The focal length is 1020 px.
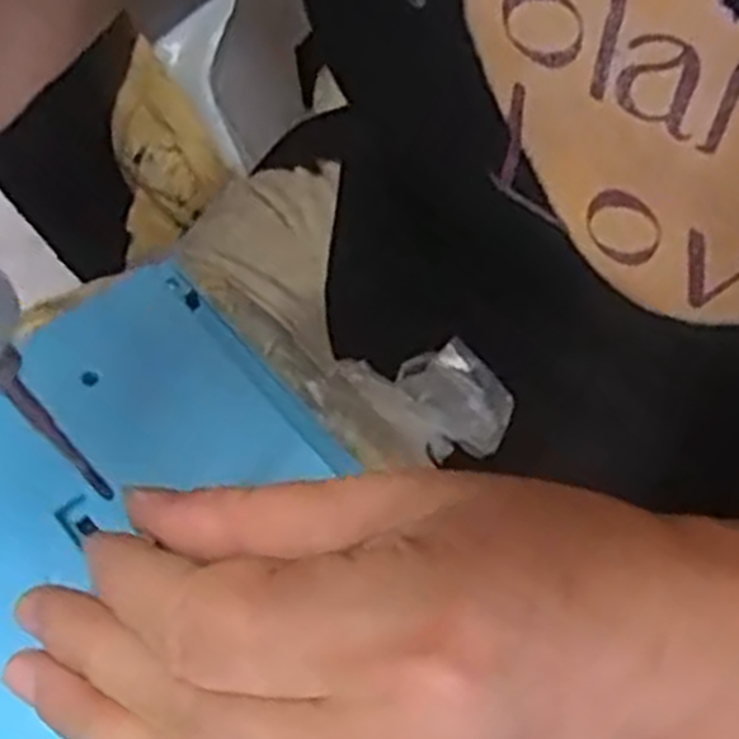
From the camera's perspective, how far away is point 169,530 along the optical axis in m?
0.200

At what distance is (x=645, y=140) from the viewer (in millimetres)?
219

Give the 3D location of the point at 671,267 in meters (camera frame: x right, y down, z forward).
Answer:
(0.066, -0.020, 0.237)

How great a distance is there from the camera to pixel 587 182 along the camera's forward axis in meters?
0.239

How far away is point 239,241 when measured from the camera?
428 mm

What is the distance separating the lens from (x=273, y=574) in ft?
0.552

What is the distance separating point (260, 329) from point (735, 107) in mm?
141

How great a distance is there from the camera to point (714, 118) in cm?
20.6

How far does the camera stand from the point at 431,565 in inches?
6.58

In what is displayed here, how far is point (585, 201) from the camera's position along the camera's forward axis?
0.243 m

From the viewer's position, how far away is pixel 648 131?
217mm

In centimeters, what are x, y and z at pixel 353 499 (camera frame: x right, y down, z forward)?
(-0.3, 2.6, 20.1)

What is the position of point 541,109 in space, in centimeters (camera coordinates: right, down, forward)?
(3.6, -5.2, 23.2)
